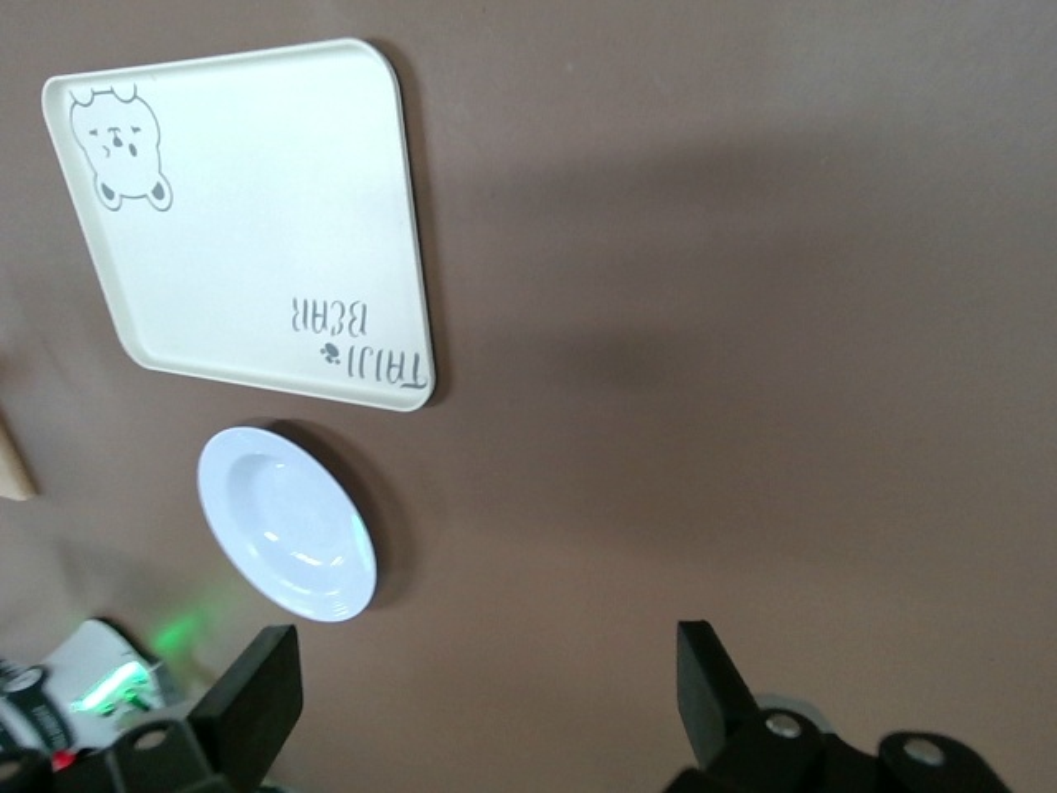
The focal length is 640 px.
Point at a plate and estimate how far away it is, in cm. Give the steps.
Pixel: (288, 527)
Edge pixels: (212, 438), (360, 611)
Span in the image = √((360 − 212)² + (611 − 438)²) = 228 px
Real span ≈ 21.8 cm
Depth = focal length × real span ÷ span in the image = 640 × 21.8 ÷ 228 = 61.2 cm
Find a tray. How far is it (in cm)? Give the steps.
Pixel: (240, 182)
Edge pixels: (215, 57), (258, 385)
Span in the image = √((258 − 215)² + (385 − 57)²) = 331 px
Real span ≈ 26.8 cm
Depth = focal length × real span ÷ span in the image = 640 × 26.8 ÷ 331 = 51.8 cm
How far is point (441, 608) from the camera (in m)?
0.612
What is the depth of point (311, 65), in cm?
43.4
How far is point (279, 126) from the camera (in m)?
0.466
